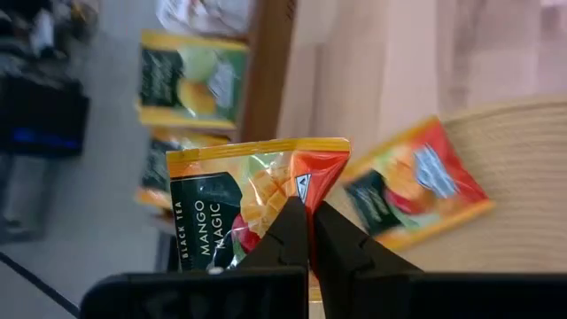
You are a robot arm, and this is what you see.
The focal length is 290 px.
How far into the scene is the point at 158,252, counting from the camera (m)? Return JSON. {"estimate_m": 1.53}
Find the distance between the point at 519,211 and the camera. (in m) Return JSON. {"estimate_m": 0.16}
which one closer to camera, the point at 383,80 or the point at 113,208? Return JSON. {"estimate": "point at 383,80"}
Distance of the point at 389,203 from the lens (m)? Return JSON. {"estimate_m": 0.20}
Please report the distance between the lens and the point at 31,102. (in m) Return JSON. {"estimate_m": 1.87}
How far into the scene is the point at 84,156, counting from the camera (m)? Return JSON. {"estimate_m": 2.07}
